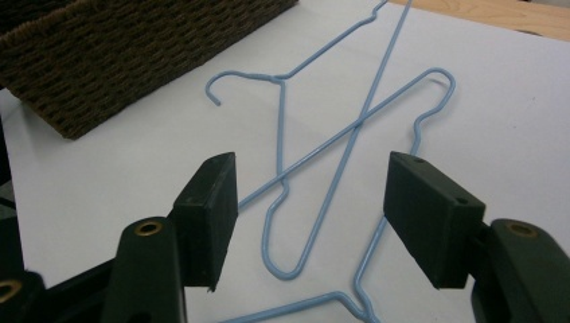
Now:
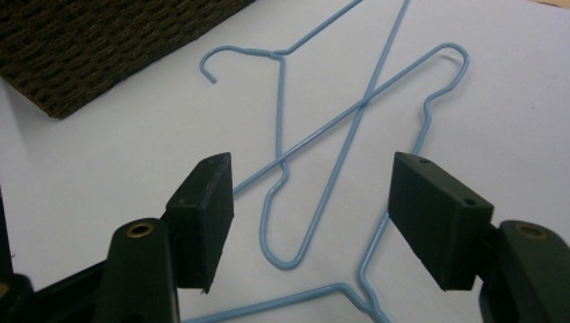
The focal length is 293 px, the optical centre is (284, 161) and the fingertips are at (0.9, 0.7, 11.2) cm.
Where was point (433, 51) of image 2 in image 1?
[422, 75]
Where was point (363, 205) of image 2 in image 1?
[359, 218]
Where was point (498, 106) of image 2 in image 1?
[482, 126]
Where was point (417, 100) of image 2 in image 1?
[408, 120]
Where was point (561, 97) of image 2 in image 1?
[540, 117]
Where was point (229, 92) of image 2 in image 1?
[233, 114]
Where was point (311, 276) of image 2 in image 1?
[309, 286]
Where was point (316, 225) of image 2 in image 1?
[315, 237]
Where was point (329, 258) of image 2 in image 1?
[327, 268]
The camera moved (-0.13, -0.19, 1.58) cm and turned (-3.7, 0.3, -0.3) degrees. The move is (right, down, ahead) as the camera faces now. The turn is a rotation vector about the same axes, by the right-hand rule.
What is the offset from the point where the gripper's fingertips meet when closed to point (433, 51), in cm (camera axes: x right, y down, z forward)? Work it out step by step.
Match in image 1: (422, 75)
Lens distortion: small
With the camera's turn undone = (422, 75) rotated by (3.7, -0.3, 0.3) degrees = (424, 55)
Parallax in x = 424 - 433 = -9 px, too small to triangulate
Estimated depth: about 26.7 cm
Right of the camera = (x - centre x) * depth / focal length = (433 - 284) * 26.7 / 293 = 13.6 cm
Down from the camera = (y - centre y) * depth / focal length = (51 - 161) * 26.7 / 293 = -10.0 cm
Offset = (right, down, depth) - fingertips = (13.6, -10.0, 26.7) - (0.9, 0.7, 11.2) = (12.7, -10.7, 15.5) cm
If I closed now, would that point be between the fingertips? no
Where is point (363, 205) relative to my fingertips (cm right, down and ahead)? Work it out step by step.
Match in image 1: (359, 218)
Lens distortion: small
With the camera's turn undone = (359, 218) rotated by (3.7, -0.3, 0.3) degrees = (356, 199)
Parallax in x = 356 - 363 = -7 px, too small to triangulate
Estimated depth: about 20.0 cm
Right of the camera = (x - centre x) * depth / focal length = (363 - 284) * 20.0 / 293 = 5.4 cm
Down from the camera = (y - centre y) * depth / focal length = (205 - 161) * 20.0 / 293 = 3.0 cm
Offset = (right, down, depth) - fingertips = (5.4, 3.0, 20.0) - (0.9, 0.7, 11.2) = (4.5, 2.3, 8.8) cm
If I closed now, would that point be between the fingertips? no
